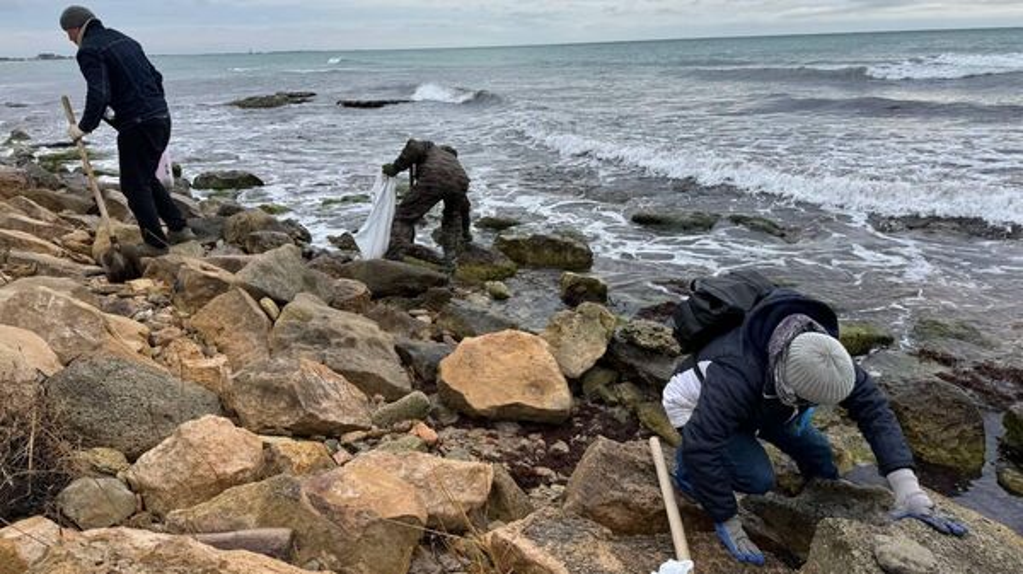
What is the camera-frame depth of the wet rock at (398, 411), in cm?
421.5
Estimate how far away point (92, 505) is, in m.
2.686
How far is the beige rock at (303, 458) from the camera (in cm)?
330.1
